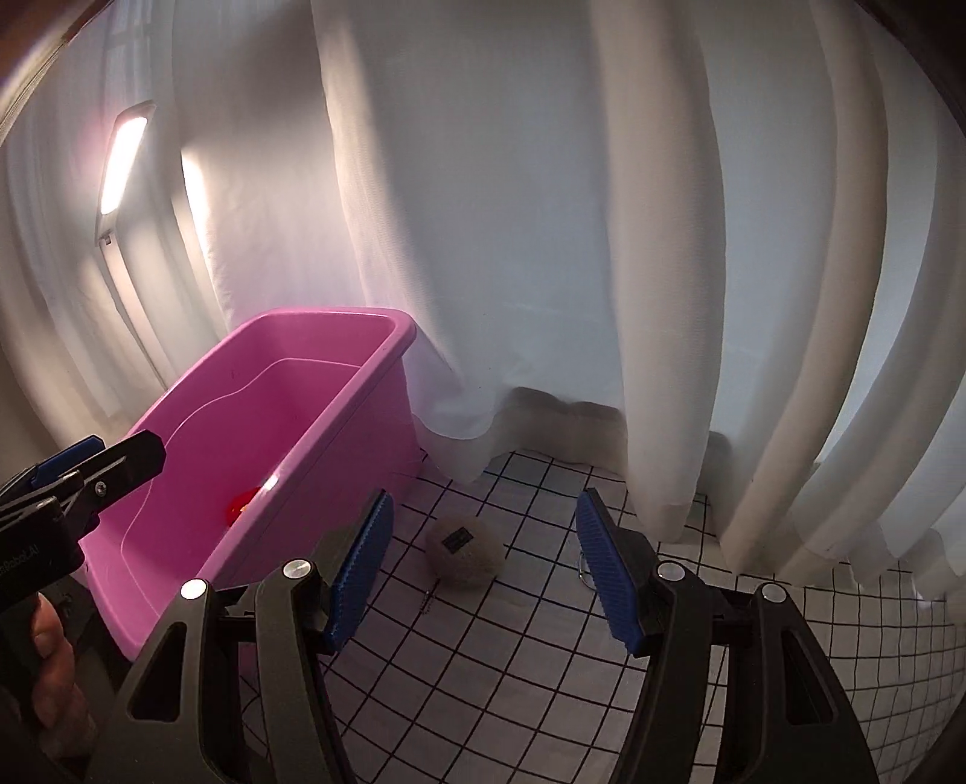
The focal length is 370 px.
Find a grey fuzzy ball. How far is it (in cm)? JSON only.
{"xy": [464, 551], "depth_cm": 31.7}
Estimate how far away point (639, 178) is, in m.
0.177
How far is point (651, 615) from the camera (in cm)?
6.5
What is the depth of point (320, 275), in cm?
39.1
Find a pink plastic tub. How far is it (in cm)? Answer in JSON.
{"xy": [296, 406], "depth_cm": 46.6}
